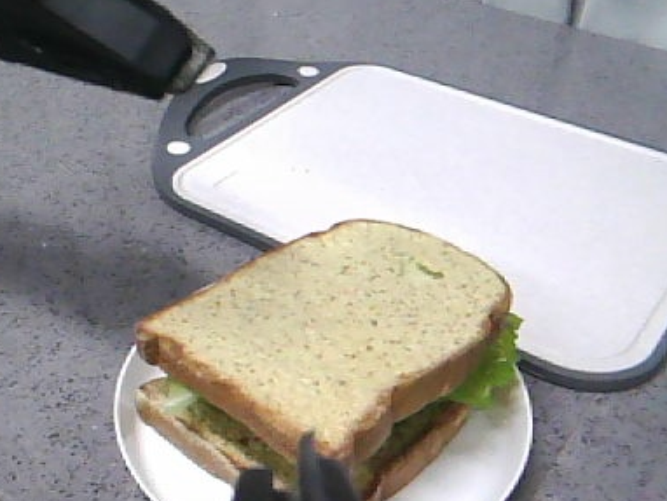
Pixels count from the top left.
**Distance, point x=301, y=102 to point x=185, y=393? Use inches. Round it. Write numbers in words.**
thirteen inches

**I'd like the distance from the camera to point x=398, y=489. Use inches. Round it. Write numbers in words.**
fourteen inches

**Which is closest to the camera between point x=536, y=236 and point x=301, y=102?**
point x=536, y=236

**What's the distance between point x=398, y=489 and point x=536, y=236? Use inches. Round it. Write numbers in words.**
eight inches

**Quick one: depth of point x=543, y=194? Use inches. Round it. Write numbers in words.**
twenty-two inches

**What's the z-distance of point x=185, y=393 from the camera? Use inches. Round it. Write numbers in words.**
fifteen inches

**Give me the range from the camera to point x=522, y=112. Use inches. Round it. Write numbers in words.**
twenty-five inches

